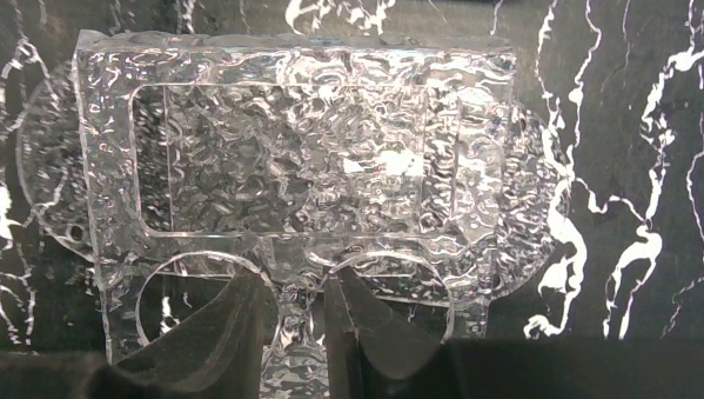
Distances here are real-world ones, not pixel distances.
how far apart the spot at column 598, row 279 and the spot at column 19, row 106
329 millimeters
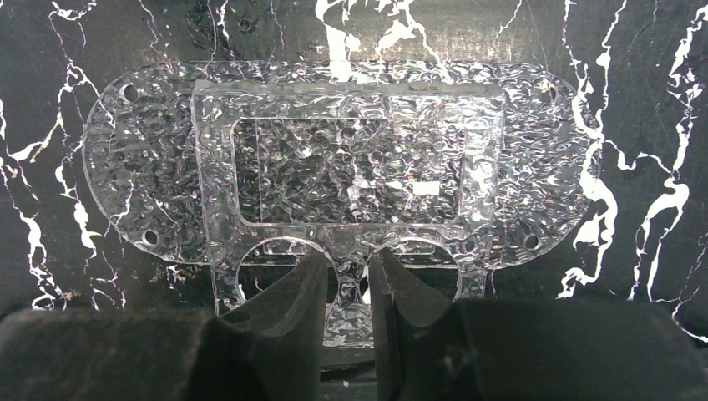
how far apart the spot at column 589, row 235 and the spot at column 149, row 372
244 millimeters
